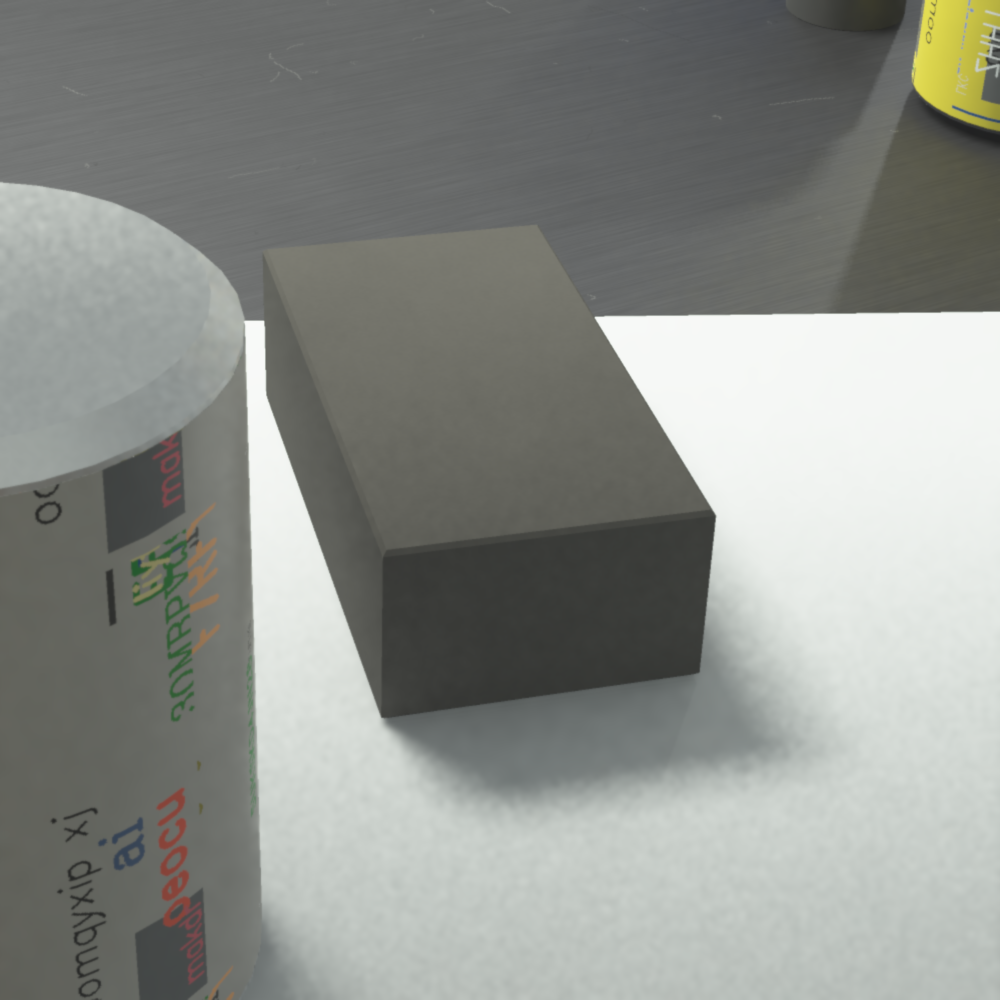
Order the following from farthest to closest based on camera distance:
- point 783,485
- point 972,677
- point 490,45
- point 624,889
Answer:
point 490,45, point 783,485, point 972,677, point 624,889

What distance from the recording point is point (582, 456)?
0.40 metres

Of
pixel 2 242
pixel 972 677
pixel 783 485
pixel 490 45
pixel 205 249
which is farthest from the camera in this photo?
pixel 490 45

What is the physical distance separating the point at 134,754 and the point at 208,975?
0.154 ft

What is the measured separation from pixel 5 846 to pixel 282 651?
126 mm

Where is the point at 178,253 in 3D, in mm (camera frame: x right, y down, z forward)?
(-41, -31, 292)

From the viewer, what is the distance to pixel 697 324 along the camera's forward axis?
0.51 meters

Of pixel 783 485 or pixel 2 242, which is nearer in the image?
pixel 2 242

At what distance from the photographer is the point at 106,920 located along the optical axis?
294 mm

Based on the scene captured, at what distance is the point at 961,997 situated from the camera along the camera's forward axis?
34.1 cm

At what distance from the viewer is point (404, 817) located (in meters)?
0.37

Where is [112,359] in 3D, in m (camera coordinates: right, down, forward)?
(-0.045, -0.016, 0.269)

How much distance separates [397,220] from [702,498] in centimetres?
20.8

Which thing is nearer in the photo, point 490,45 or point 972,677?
point 972,677

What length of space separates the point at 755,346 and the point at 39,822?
0.841 ft

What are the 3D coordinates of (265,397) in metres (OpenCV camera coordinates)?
(-0.048, -0.021, 0.475)

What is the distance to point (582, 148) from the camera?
0.61 metres

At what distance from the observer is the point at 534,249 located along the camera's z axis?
45.9cm

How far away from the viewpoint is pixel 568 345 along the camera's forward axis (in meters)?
0.43

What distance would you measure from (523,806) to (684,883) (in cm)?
3.0

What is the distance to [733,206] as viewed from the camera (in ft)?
1.92

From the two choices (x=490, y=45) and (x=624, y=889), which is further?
(x=490, y=45)

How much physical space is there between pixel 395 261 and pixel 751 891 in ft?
0.51
